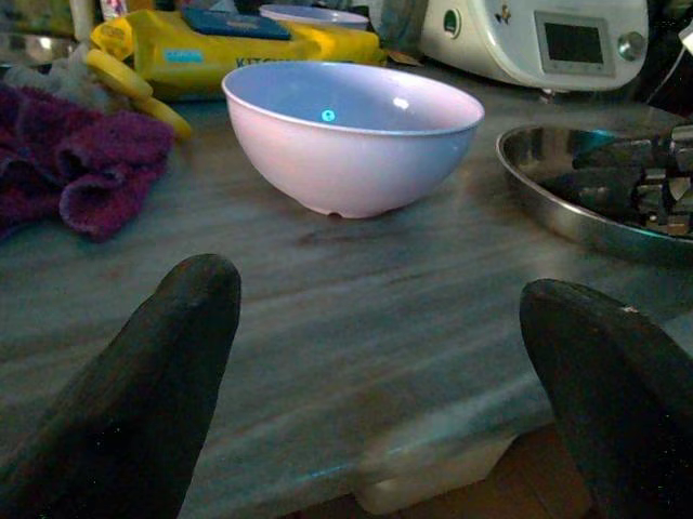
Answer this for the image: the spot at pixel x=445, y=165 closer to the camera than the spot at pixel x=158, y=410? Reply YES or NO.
NO

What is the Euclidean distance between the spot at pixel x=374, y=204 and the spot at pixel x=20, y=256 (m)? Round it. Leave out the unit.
0.16

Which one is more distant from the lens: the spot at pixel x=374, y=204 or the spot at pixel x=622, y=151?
spot at pixel x=622, y=151

